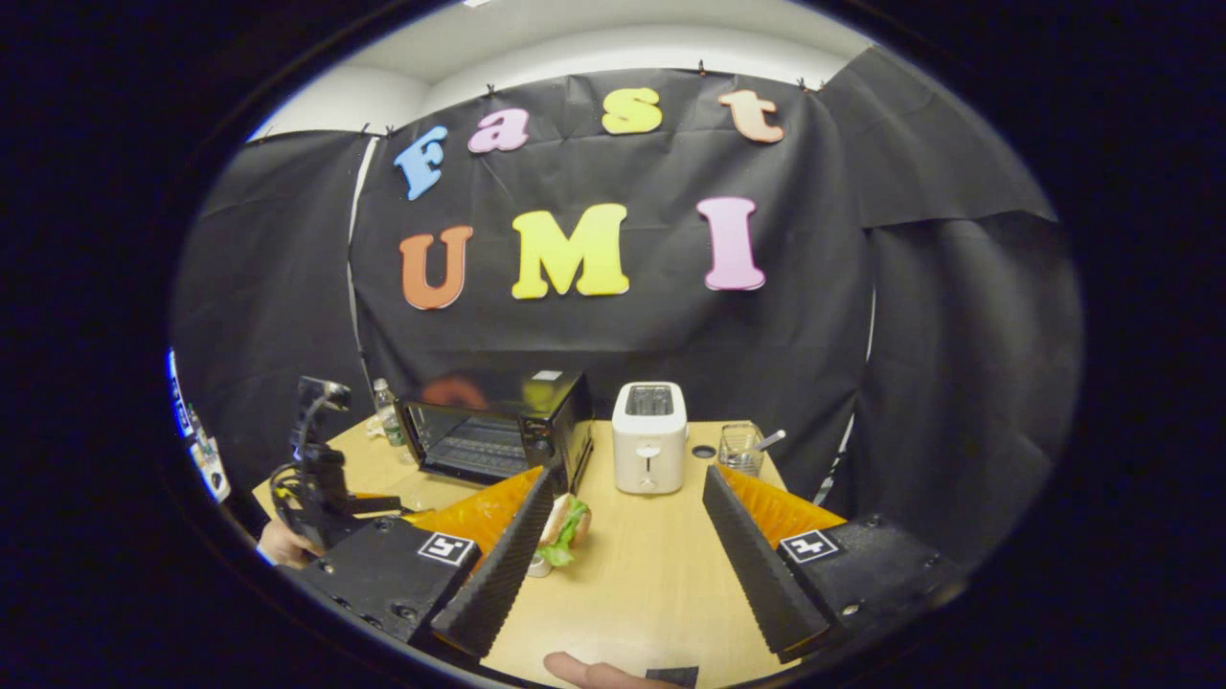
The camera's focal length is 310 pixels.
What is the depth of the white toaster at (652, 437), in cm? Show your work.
Actual size ≈ 12.7 cm
Edge pixels: (613, 437), (686, 437)
Size in the image = 686 - 613 = 73 px
Distance from the camera = focal length × actual size / size in the image = 310 × 12.7 / 73 = 53.9 cm
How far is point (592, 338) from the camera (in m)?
0.871
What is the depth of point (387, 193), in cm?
78.0
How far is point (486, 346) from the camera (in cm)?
92.0
